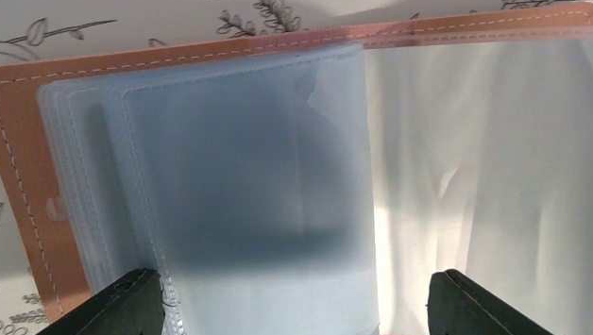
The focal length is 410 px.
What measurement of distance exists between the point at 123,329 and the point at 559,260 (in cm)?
11.8

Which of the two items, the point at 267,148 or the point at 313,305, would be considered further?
the point at 313,305

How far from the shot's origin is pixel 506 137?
0.109m

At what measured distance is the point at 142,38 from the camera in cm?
9.2

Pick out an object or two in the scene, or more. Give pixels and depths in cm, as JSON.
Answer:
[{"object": "card holder", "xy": [29, 145], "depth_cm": 8.9}]

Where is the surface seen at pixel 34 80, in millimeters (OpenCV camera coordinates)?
(-57, -19, 86)

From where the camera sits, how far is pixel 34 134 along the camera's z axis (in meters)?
0.089

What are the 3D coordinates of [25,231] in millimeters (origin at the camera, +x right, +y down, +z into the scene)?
(-65, 15, 97)

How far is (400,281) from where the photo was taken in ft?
0.419

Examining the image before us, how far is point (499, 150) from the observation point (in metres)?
0.110

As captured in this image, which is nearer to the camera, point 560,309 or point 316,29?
point 316,29

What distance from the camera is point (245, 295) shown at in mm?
107

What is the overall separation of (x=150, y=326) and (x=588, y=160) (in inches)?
4.67

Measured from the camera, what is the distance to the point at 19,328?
106 millimetres

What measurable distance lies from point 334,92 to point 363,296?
0.201 feet

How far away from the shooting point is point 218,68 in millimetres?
88

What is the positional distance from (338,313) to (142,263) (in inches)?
2.22
